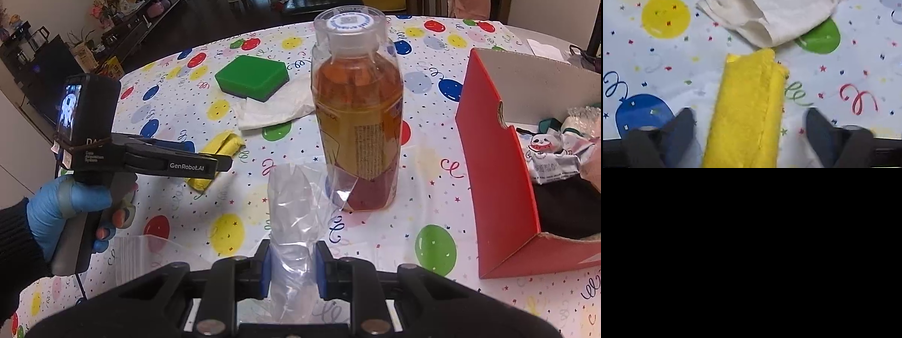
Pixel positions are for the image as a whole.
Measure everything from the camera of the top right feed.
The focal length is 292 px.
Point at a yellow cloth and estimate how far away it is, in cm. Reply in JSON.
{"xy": [749, 128], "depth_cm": 14.7}
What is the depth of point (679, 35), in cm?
21.3
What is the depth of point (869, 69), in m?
0.201
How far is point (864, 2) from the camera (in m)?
0.240
